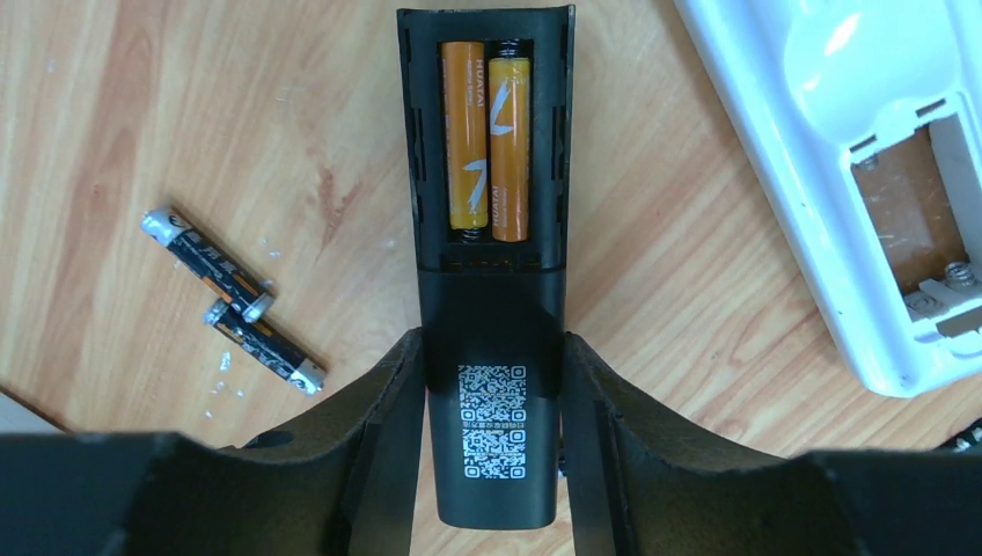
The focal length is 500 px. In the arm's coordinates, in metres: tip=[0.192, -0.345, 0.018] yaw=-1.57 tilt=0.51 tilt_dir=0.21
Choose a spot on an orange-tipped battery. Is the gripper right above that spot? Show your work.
Orange-tipped battery: pixel (464, 103)
Going straight down, the gripper lands at: (495, 341)
Offset right in the image ≈ -0.005 m
Offset up in the image ≈ 0.068 m
Image right, in the arm's axes = (cos(yaw), sin(yaw)) = (cos(-1.57), sin(-1.57)) = (0.001, -1.000)
Image up, in the arm's axes = (-sin(yaw), cos(yaw)) = (1.000, 0.001)
Move = offset right × image right + offset up × image up = -0.005 × (0.001, -1.000) + 0.068 × (1.000, 0.001) = (0.068, 0.005) m
Target = tip + move = (0.192, -0.345) + (0.068, 0.005) = (0.260, -0.340) m
Distance to move = √(0.068² + 0.005²) = 0.068 m
Lined up (within 0.02 m)? 0.068 ≥ 0.02, so no
